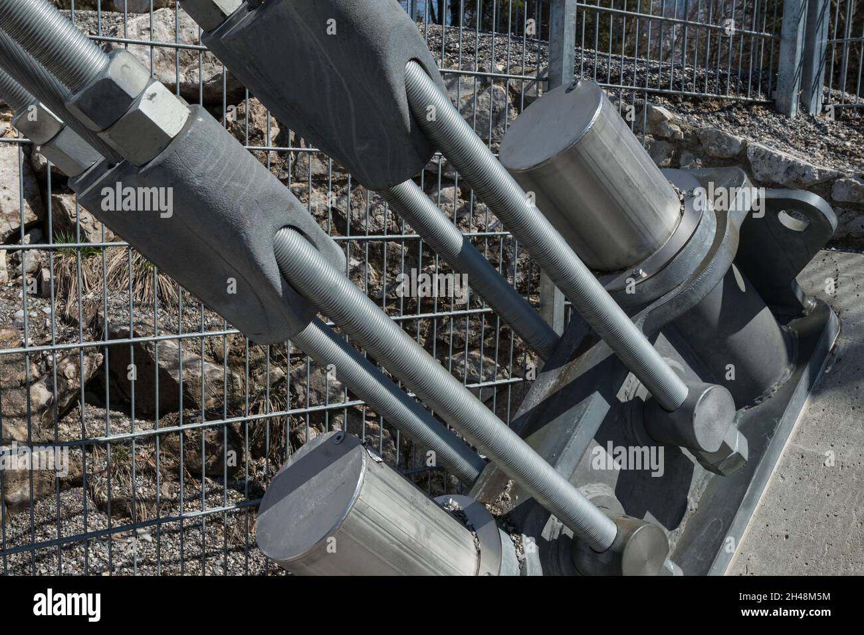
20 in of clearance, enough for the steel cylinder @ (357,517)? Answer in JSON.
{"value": true}
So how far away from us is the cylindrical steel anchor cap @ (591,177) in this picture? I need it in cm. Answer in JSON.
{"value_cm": 191.1}
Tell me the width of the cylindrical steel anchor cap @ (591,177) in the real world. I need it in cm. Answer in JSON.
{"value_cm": 19.3}
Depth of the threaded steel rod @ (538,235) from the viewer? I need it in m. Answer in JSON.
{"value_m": 1.721}
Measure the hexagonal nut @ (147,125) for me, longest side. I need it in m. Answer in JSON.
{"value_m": 0.094}
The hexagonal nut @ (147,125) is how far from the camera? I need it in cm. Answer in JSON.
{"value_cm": 138.2}
